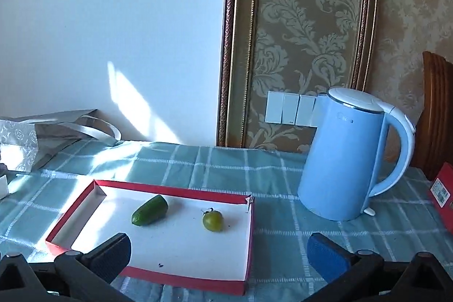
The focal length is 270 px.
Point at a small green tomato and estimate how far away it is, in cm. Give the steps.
Location: (212, 220)
Opposite edges: (212, 208), (212, 231)
Size in pixels = 231 − 208 = 23 px
Real size ≈ 3.9 cm
Distance = focal length × real size / size in pixels = 270 × 3.9 / 23 = 45.8 cm
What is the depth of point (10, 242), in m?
0.373
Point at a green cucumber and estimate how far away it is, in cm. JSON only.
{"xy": [150, 210], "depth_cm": 44.7}
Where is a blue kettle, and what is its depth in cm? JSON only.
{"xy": [349, 156], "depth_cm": 43.9}
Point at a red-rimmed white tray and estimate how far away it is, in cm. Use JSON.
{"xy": [156, 275], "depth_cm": 34.0}
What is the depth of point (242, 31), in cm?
62.2
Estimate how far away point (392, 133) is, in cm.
72.2
